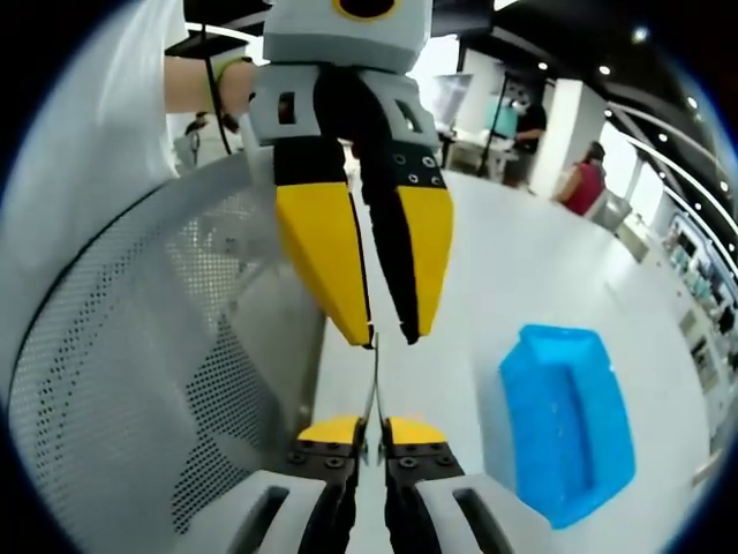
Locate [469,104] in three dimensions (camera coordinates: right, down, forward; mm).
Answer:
(1530, -2985, 2724)

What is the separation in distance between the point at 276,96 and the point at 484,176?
2559 mm

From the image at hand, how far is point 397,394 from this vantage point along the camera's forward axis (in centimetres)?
18.3

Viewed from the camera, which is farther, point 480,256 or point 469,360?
point 480,256

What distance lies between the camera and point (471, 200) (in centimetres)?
50.6

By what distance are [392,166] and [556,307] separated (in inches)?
13.14

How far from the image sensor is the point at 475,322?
24.5 centimetres

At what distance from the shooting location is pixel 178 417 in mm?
120

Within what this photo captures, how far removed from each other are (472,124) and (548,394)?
165.00 inches

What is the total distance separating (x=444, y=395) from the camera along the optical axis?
0.18 m

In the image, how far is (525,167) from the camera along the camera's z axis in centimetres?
187.1

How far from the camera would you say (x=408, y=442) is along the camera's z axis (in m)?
0.08

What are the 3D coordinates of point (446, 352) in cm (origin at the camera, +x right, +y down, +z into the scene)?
(6.9, 5.3, 21.5)

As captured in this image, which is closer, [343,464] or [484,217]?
[343,464]

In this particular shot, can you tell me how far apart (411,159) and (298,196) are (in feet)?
0.15

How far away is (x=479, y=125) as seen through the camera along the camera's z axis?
2878mm

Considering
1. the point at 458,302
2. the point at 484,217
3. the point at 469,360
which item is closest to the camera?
the point at 469,360
